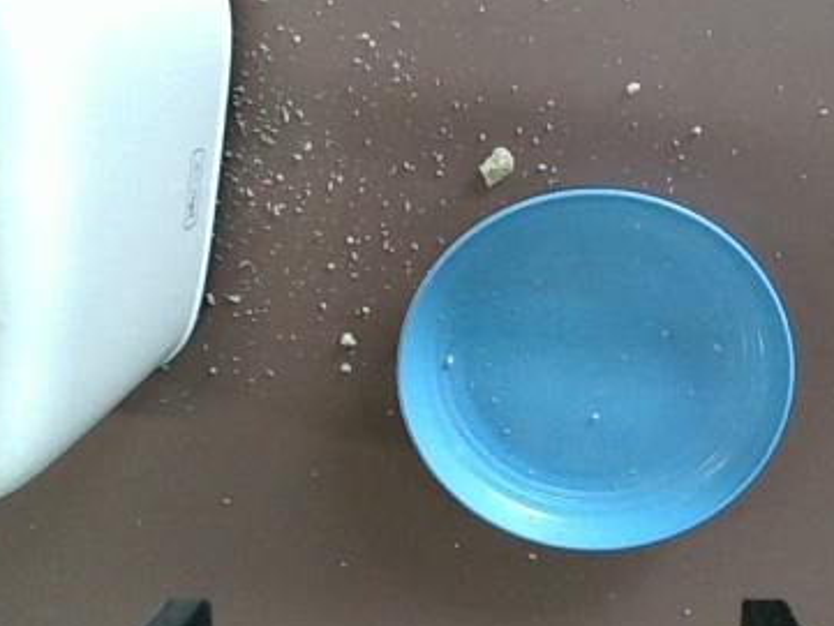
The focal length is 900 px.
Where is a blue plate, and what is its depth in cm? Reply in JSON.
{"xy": [599, 361], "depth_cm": 46.1}
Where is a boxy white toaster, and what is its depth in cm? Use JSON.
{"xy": [12, 33], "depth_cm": 26.6}
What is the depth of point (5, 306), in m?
0.291
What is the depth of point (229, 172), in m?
0.439
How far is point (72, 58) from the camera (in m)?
0.282
